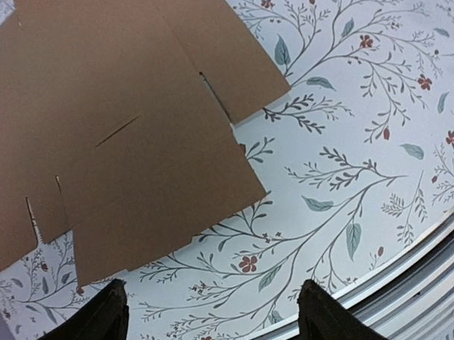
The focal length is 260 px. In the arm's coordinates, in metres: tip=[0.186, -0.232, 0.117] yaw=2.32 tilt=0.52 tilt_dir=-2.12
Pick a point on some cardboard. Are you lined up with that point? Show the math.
Cardboard: at (102, 127)
Going straight down, the gripper lands at: (234, 236)
Offset right in the picture ≈ -0.128 m
Offset up in the picture ≈ 0.097 m
Picture right, in the arm's axes = (cos(yaw), sin(yaw)) = (cos(2.32), sin(2.32)) = (-0.681, 0.732)
Picture up, in the arm's axes = (-sin(yaw), cos(yaw)) = (-0.732, -0.681)
Move = offset right × picture right + offset up × picture up = -0.128 × (-0.681, 0.732) + 0.097 × (-0.732, -0.681) = (0.016, -0.160) m
New position = tip + move = (0.186, -0.232) + (0.016, -0.160) = (0.202, -0.392) m
Length of the move = √(0.016² + (-0.160)²) = 0.161 m
Lined up (within 0.02 m)? 0.161 ≥ 0.02, so no
